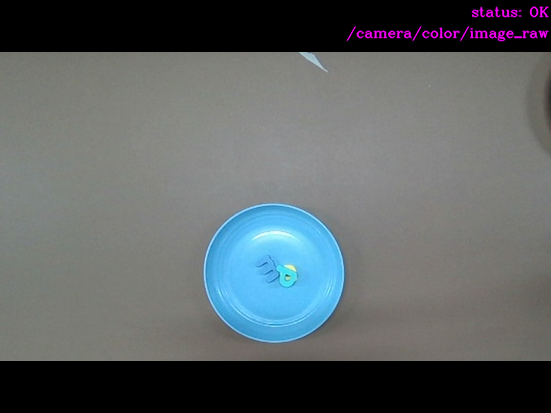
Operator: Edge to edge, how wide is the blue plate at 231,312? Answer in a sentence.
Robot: To fit around the blue plate at 231,312, the fingers should spread 198 millimeters.
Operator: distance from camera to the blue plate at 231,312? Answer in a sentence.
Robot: The photo places the blue plate at 231,312 at a depth of 561 millimeters.
